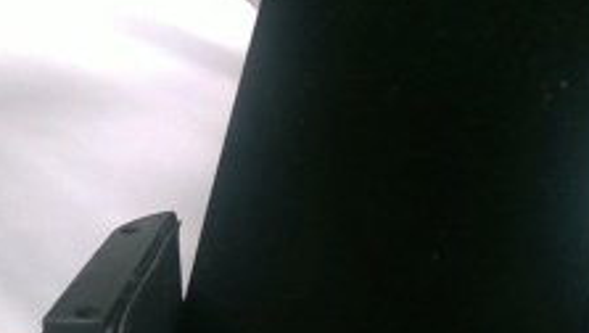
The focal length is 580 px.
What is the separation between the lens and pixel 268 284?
0.263ft

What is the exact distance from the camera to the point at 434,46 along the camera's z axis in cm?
7.9

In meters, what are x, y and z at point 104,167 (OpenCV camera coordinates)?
(-0.058, 0.001, 0.175)

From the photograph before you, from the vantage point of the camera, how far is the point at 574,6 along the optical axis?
74 mm

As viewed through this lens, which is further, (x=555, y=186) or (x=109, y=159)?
(x=109, y=159)

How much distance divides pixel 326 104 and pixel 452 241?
0.026 metres

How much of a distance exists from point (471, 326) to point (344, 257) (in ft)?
0.061

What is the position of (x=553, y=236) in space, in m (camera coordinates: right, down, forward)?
(0.032, 0.009, 0.071)

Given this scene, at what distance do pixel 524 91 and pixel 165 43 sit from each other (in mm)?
166

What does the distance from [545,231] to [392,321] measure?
0.074ft

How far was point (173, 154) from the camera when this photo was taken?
17.6cm

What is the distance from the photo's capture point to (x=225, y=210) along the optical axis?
8.4 cm

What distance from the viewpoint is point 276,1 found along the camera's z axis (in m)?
0.086

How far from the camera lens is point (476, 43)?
7.7cm

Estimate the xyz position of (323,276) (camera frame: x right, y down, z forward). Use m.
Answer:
(0.004, 0.015, 0.078)

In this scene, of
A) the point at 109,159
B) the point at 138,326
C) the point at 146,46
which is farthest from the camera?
the point at 146,46

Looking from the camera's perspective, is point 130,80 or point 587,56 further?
point 130,80

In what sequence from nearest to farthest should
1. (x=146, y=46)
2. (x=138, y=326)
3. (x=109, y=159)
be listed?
(x=138, y=326)
(x=109, y=159)
(x=146, y=46)

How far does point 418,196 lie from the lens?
0.248ft

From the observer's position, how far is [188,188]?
0.166m

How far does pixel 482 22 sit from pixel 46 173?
0.142m

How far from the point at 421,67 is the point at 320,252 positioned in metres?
0.028

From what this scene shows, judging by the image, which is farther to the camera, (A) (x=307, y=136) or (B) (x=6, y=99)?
(B) (x=6, y=99)
